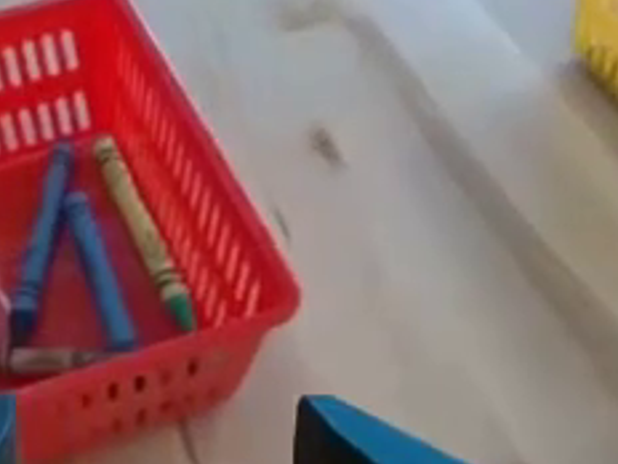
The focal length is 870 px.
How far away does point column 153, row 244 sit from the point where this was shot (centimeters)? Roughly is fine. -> That's 28 centimetres.
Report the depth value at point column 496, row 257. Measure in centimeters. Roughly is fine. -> About 30 centimetres from the camera.
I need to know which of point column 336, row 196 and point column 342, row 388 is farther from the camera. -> Looks like point column 336, row 196.
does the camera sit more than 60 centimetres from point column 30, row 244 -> Nope.
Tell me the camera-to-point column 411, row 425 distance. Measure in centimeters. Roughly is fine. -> The camera is 26 centimetres from point column 411, row 425.
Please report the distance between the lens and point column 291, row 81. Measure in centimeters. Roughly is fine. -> Maybe 35 centimetres.
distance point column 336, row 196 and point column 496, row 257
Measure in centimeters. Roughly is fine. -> roughly 6 centimetres
